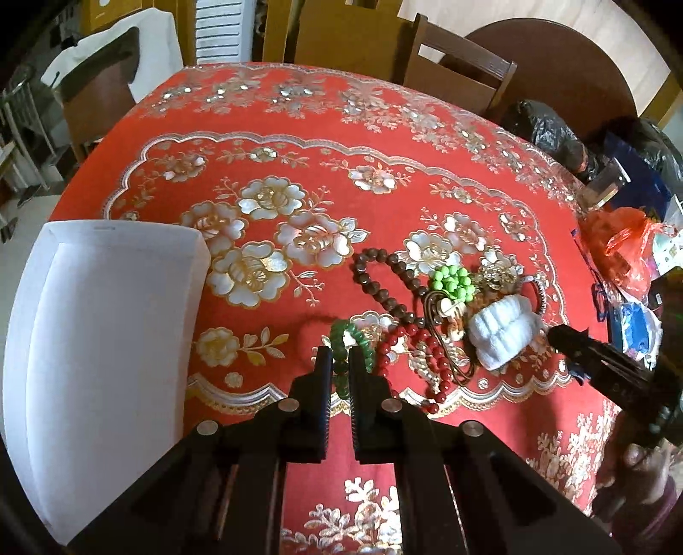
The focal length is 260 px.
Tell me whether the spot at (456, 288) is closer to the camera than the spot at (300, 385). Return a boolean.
False

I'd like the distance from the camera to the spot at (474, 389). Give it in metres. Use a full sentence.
The camera sees the spot at (474, 389) at a depth of 0.192 m.

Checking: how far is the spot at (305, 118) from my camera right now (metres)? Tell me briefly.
The spot at (305, 118) sits 0.287 m from the camera.

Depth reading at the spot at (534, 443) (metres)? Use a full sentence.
Judging by eye, the spot at (534, 443) is 0.180 m from the camera.

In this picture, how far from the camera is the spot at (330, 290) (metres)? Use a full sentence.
The spot at (330, 290) appears at a camera distance of 0.199 m.

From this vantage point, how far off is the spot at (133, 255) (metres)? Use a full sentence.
The camera sees the spot at (133, 255) at a depth of 0.168 m.

